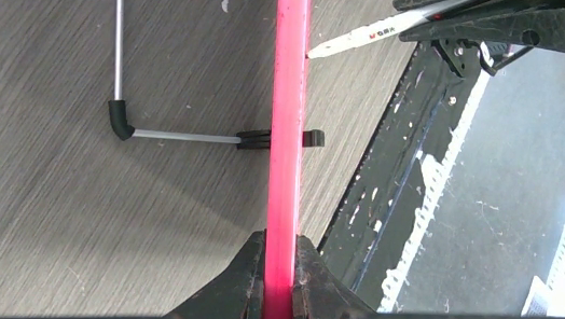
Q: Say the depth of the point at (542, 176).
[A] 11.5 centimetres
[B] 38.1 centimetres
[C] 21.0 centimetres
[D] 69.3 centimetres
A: [D]
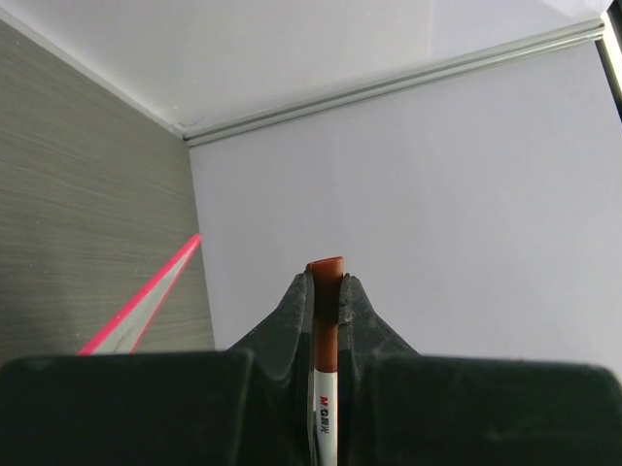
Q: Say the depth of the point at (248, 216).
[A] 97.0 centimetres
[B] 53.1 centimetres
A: [A]
